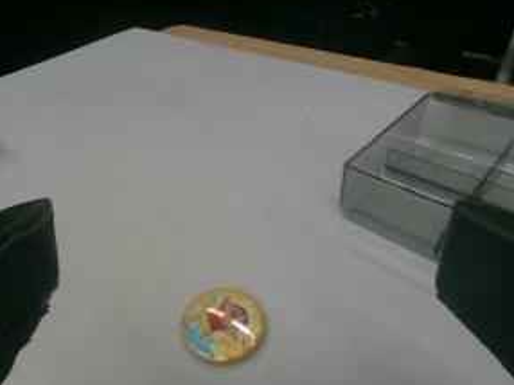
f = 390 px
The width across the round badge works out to 43 millimeters.
